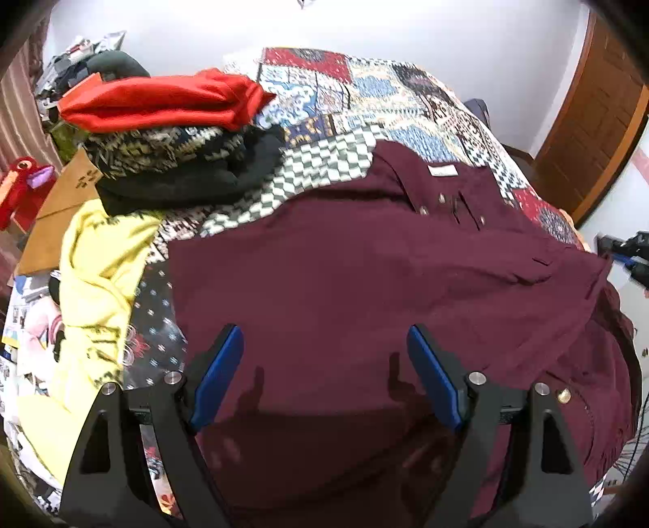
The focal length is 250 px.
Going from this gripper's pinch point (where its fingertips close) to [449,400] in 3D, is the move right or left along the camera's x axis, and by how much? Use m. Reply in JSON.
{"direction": "right", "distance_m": 0.040}

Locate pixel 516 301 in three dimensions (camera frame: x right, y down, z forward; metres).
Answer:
(0.178, 0.037, 0.180)

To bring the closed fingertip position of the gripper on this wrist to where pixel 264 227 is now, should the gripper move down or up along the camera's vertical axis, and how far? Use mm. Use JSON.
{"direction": "up", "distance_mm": 68}

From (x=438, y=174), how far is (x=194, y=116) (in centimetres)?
29.7

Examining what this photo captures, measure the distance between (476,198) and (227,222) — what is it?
312 mm

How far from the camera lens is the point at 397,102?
483 millimetres

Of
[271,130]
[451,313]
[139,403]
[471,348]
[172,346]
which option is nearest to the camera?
[139,403]

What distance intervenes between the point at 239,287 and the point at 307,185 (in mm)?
187

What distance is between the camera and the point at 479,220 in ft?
0.853

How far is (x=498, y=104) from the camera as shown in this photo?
3.950ft

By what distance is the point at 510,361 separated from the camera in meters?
0.134

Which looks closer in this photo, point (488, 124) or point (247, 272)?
point (247, 272)

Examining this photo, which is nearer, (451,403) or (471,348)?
(451,403)

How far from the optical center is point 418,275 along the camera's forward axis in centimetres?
19.3

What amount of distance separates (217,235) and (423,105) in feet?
1.753

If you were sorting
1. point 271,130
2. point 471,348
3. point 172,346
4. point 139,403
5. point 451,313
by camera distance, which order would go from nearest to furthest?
point 139,403 < point 471,348 < point 451,313 < point 172,346 < point 271,130

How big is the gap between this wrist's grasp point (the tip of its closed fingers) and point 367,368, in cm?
4.5

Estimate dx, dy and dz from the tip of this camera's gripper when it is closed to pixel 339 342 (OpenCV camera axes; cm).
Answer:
(0.9, 1.9, 2.9)

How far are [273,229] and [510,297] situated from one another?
23.5 cm

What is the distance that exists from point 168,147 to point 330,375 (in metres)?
0.263

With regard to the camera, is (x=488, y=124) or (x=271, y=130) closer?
(x=271, y=130)

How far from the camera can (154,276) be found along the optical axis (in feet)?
0.736

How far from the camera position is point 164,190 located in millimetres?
246

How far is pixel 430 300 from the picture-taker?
17.6 centimetres

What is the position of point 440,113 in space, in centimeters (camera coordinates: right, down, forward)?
(27.3, -35.2, 47.2)

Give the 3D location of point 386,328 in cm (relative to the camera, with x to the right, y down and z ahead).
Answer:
(4.2, 4.5, 16.3)

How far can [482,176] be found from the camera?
0.284 meters
